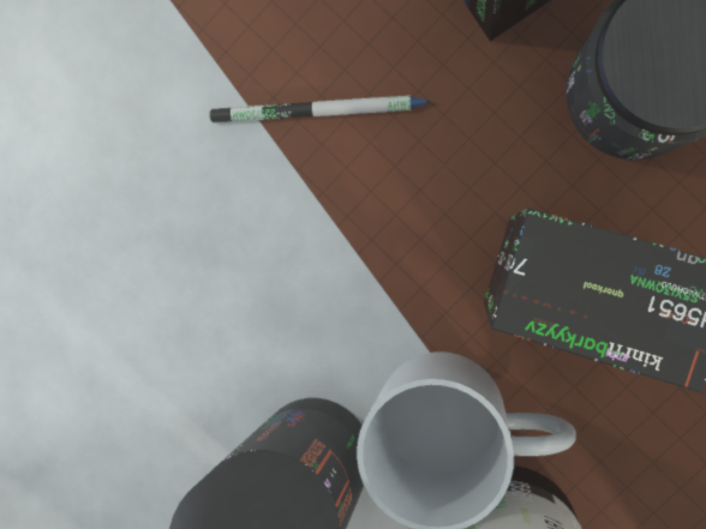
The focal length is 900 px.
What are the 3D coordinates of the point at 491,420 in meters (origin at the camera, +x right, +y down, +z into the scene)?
(0.088, 0.099, 0.574)

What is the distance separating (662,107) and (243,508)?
0.274 meters

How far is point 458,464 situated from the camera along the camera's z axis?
0.577 meters

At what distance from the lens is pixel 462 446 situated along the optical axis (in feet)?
1.892

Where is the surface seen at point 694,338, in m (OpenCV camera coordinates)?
(0.147, 0.032, 0.394)

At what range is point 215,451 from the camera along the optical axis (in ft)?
1.974

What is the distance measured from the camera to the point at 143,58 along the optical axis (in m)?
0.600

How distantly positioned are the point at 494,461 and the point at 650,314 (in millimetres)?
173

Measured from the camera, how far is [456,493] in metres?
0.526

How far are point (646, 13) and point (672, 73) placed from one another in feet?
0.104

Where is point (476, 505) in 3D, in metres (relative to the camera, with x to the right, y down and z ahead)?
(0.066, 0.130, 0.485)

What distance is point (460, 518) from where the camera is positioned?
0.476 metres

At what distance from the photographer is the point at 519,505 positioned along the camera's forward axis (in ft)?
1.606

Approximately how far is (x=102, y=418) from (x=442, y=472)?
0.769 feet

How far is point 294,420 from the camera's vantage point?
0.517 metres

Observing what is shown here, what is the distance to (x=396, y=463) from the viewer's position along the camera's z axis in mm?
560
